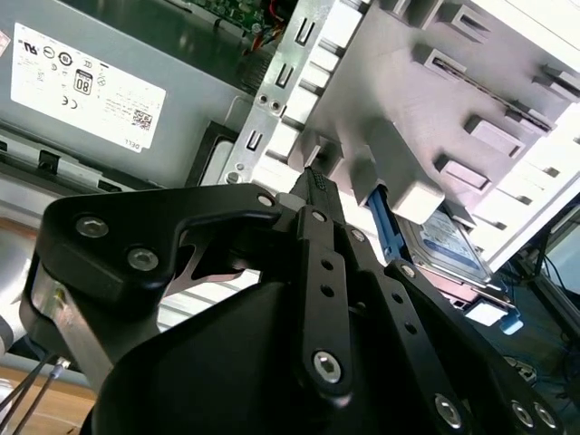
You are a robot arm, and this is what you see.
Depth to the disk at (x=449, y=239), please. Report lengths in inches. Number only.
12.6
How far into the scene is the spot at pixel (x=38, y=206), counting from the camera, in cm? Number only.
21.8
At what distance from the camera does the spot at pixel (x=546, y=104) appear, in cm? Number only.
33.8
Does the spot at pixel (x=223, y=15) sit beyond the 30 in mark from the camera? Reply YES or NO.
NO
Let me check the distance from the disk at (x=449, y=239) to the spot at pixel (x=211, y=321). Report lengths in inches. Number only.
11.6
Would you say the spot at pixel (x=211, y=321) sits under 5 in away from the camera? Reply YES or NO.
YES
